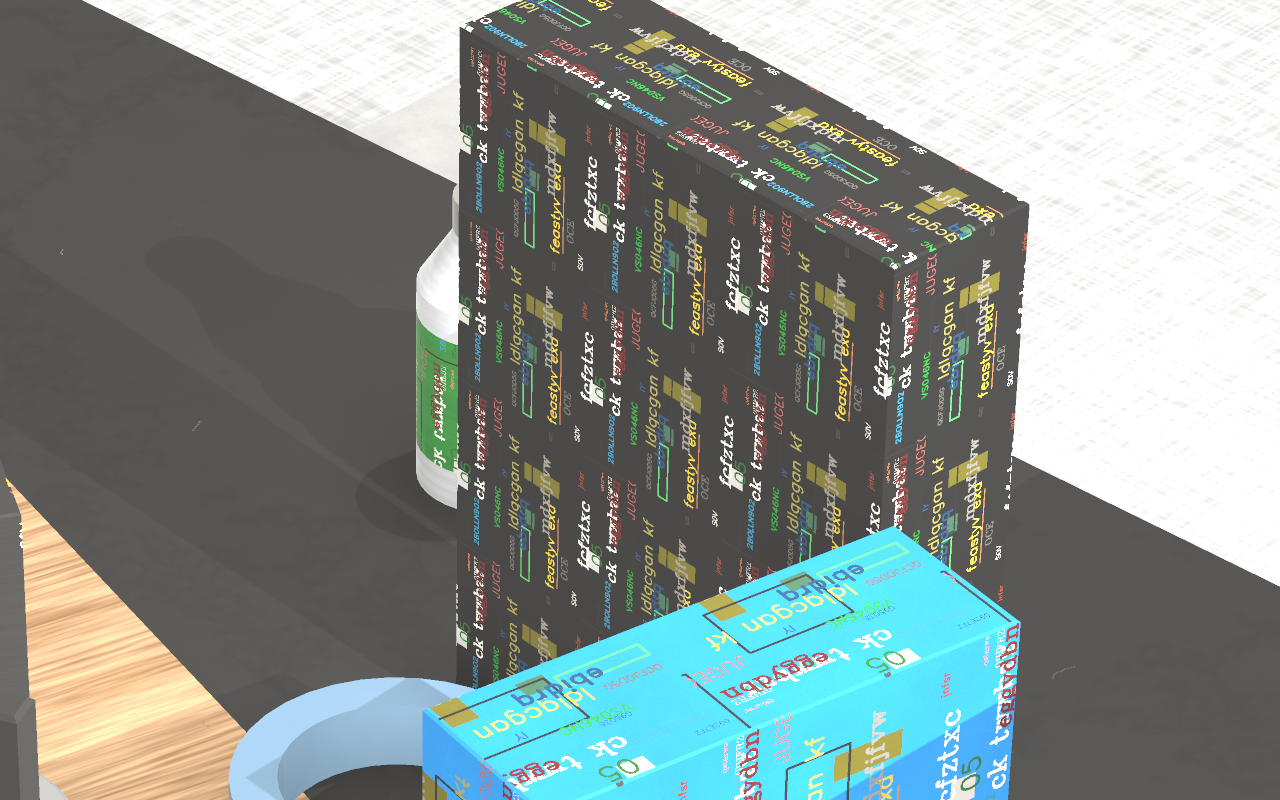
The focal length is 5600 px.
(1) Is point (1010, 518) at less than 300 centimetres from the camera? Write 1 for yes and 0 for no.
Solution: 1
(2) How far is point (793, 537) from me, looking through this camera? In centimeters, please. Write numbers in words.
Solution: one hundred seventy centimetres
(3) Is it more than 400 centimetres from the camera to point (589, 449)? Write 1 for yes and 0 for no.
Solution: 0
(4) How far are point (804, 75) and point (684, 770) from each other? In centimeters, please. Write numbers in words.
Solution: two hundred fifteen centimetres
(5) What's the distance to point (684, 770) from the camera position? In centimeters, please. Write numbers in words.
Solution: one hundred fifty-three centimetres
